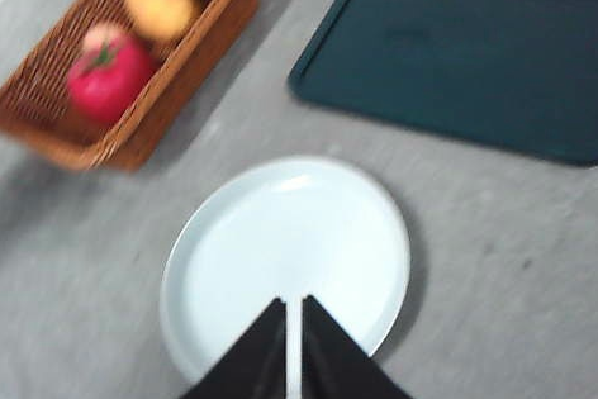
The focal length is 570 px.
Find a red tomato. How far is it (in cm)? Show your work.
Pixel: (108, 77)
Endpoints: (81, 109), (137, 42)
Span in pixels = √((137 - 81)² + (109 - 42)²) = 87 px
Physical span ≈ 8.0 cm
Depth = focal length · physical span / span in pixels = 570 · 8.0 / 87 = 52.4 cm
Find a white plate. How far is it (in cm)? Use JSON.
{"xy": [299, 227], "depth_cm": 43.0}
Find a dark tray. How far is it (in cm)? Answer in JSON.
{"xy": [527, 66], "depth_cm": 42.8}
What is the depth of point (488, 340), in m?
0.344
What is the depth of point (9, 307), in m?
0.502
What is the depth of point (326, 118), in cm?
47.9
